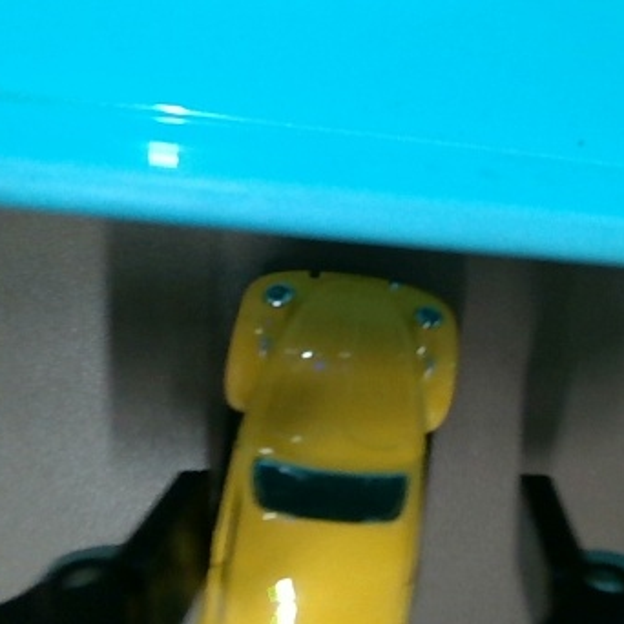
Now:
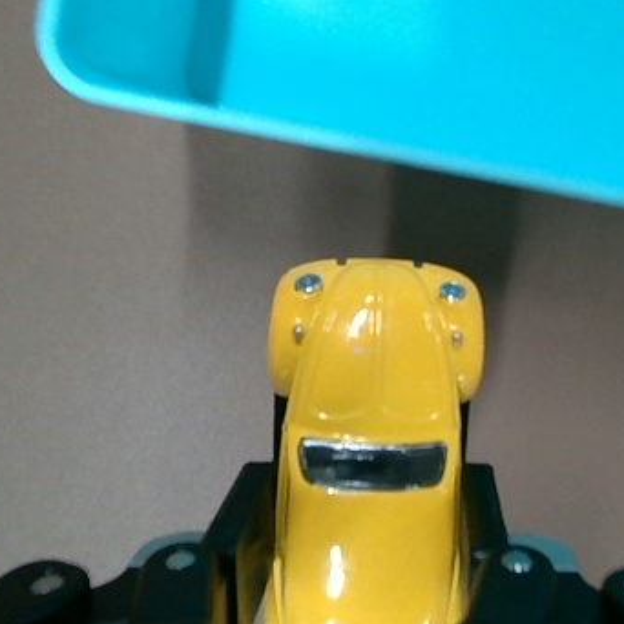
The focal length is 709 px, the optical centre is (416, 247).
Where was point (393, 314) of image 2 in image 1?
moved
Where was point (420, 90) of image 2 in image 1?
[315, 25]
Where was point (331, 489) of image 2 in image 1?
moved
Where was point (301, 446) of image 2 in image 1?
moved
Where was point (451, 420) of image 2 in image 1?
moved
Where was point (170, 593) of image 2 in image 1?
on the gripper
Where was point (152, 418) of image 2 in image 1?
out of view
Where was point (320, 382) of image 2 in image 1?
moved
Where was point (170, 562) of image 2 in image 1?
on the gripper
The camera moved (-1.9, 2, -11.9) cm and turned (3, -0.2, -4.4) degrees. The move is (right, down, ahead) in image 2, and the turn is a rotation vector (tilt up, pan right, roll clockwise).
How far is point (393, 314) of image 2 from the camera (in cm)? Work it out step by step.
Match in image 1: it moved, so can't triangulate
Depth ≈ 14.6 cm
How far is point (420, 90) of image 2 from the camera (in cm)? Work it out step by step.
Match in image 1: (315, 25)
Lens distortion: small
Without the rotation = (315, 25) rotated by (-3, 0.2, 4.4) degrees = (335, 58)
Disparity in x = 335 - 420 = -85 px
Pixels from centre = 335 - 416 = -81 px
Depth = (focal length · move right - pixels from centre · move ahead) / disparity = (709 · (-1.9) - (-81) · (-11.9)) / (-85) = (-1347.1 - 963.9) / (-85) = -2311 / (-85) = 27.2 cm
